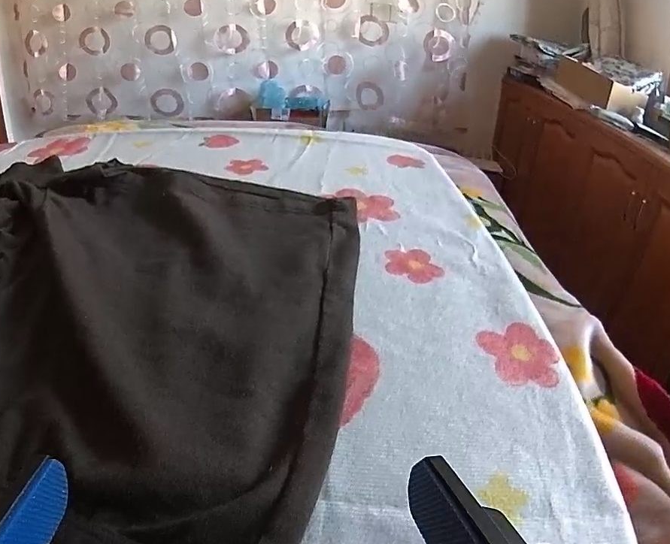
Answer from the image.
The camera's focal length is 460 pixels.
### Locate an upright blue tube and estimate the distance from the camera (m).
I can't tell, because I don't see any upright blue tube.

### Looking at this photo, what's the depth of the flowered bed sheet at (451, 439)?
0.17 meters

